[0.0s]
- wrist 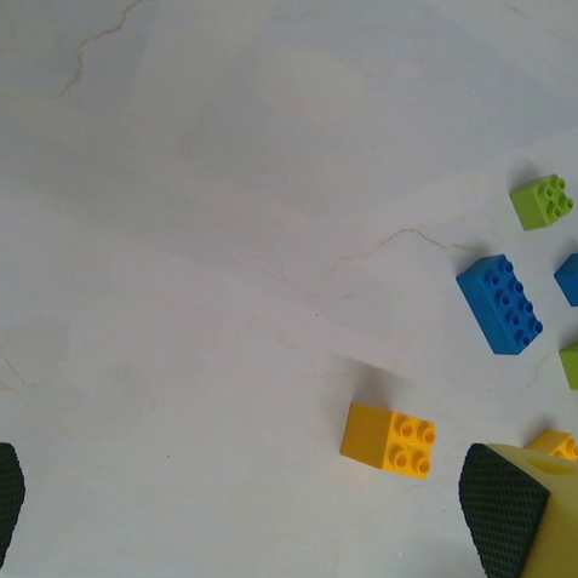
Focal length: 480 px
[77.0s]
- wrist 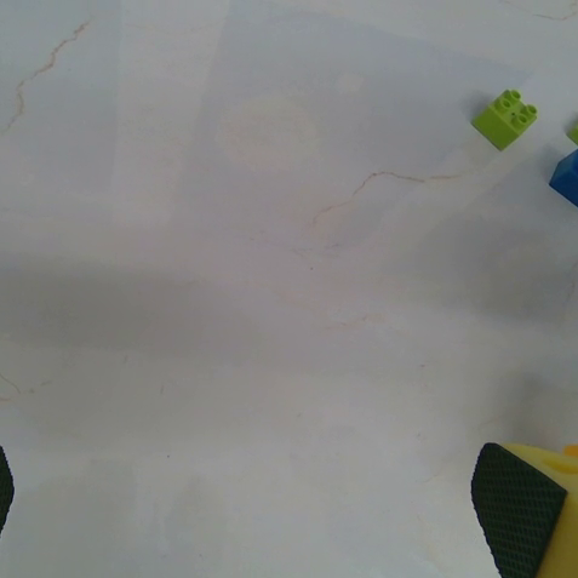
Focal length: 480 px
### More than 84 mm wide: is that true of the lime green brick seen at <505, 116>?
no

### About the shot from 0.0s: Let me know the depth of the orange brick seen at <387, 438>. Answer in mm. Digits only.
253

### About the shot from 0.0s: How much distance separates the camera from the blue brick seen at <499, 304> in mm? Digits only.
318

